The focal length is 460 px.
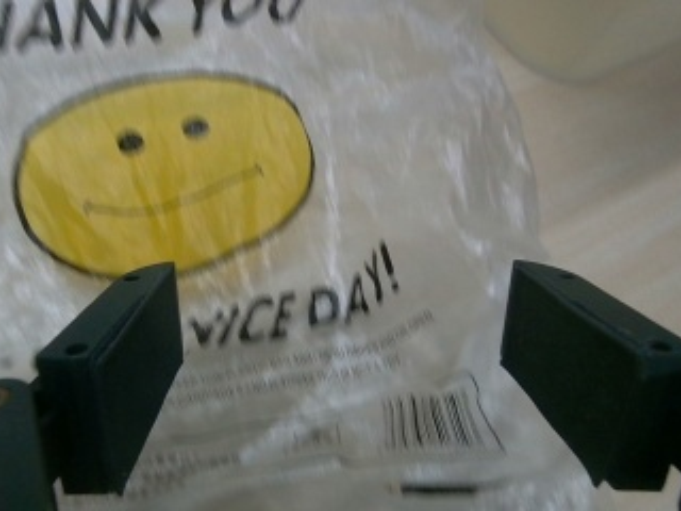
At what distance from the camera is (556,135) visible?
20.1cm

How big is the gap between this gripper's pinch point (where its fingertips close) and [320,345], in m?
0.029

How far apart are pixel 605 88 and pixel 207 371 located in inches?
8.47

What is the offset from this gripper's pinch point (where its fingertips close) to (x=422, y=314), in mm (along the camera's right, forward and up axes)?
(25, 40, -12)

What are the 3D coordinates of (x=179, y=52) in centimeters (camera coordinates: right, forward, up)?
(-6.3, 17.6, 8.0)

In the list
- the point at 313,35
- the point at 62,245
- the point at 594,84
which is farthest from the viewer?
the point at 594,84

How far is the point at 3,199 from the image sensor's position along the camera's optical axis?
0.140m

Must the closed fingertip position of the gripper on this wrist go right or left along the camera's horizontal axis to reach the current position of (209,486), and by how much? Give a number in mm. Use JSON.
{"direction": "left", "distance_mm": 30}

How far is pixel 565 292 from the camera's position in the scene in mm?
85

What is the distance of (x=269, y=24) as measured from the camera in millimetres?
194

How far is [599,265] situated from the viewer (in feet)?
0.584

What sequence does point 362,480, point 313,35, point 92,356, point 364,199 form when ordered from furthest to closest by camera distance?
1. point 313,35
2. point 364,199
3. point 362,480
4. point 92,356

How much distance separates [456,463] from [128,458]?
0.093 m

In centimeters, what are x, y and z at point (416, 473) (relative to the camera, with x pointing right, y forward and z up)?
(1.9, 11.8, -5.5)

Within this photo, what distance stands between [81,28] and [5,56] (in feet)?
0.096

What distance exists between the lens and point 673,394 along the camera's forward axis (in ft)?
0.222

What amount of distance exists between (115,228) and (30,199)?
2.9cm

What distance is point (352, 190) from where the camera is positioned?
0.167 meters

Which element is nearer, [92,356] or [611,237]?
[92,356]

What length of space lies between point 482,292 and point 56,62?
175 mm

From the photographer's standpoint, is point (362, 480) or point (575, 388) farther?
point (362, 480)

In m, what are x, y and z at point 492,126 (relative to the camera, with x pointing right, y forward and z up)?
(0.062, 0.196, 0.053)

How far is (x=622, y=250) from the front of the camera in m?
0.183

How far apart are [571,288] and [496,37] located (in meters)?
0.174

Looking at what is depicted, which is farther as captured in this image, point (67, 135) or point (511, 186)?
point (511, 186)

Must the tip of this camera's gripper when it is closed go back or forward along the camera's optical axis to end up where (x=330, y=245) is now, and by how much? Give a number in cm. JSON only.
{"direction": "forward", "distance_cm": 4.2}

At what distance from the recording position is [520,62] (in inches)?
8.51
